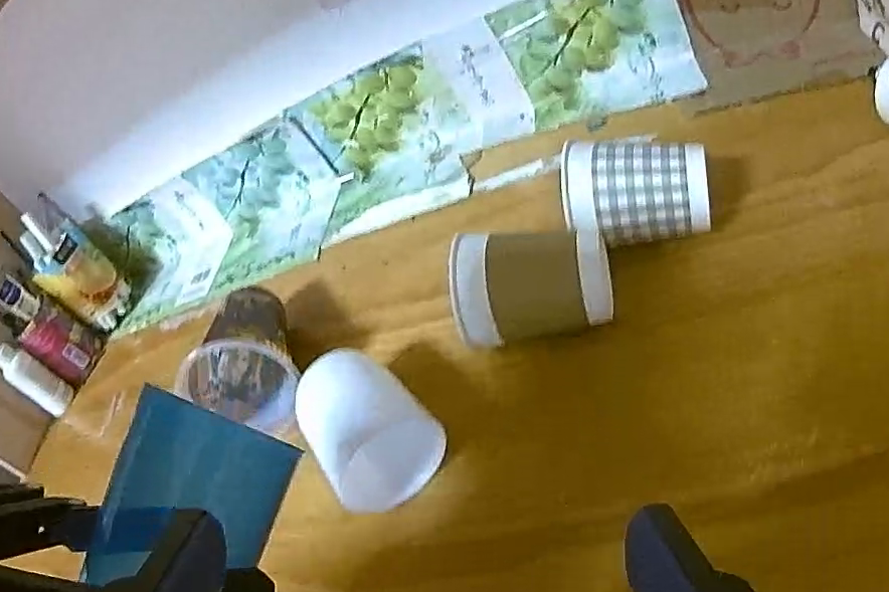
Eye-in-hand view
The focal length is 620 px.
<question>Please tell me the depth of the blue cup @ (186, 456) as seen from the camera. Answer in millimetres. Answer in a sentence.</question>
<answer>From the lens, the blue cup @ (186, 456) is about 186 mm away.</answer>
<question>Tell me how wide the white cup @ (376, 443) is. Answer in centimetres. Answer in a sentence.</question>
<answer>The white cup @ (376, 443) is roughly 6.2 cm across.</answer>
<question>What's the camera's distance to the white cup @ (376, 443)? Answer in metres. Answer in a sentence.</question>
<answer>Along the camera's viewing axis, the white cup @ (376, 443) is 0.317 m out.</answer>
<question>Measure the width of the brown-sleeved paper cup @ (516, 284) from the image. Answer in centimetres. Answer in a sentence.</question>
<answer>The physical width of the brown-sleeved paper cup @ (516, 284) comes out to 5.6 cm.</answer>
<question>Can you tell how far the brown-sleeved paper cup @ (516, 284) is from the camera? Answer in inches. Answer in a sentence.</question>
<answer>The distance from the camera to the brown-sleeved paper cup @ (516, 284) is 12.8 in.</answer>
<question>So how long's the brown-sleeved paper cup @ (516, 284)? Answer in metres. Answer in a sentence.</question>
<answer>Based on the photo, the length of the brown-sleeved paper cup @ (516, 284) is estimated at 0.085 m.</answer>
